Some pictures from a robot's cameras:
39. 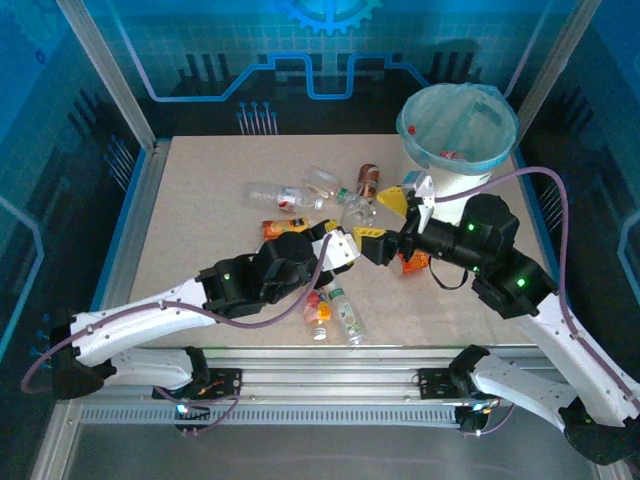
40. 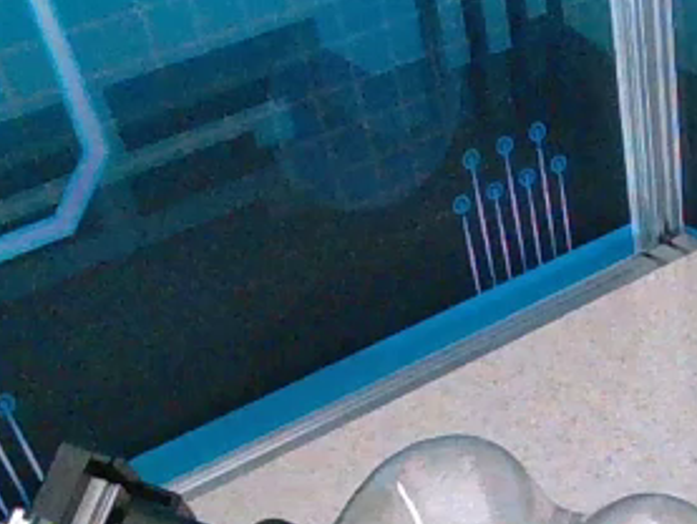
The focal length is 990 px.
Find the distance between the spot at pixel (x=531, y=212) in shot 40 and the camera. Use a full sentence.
The camera is 0.949 m from the spot at pixel (x=531, y=212) in shot 40.

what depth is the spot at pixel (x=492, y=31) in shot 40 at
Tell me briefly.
It's 0.866 m away.

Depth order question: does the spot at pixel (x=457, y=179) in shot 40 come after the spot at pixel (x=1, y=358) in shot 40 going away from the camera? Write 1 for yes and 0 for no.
1

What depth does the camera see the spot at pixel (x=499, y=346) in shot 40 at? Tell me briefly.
Roughly 0.871 m.

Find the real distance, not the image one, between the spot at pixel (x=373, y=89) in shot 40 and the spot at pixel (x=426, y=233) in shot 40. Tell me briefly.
The distance is about 0.145 m.

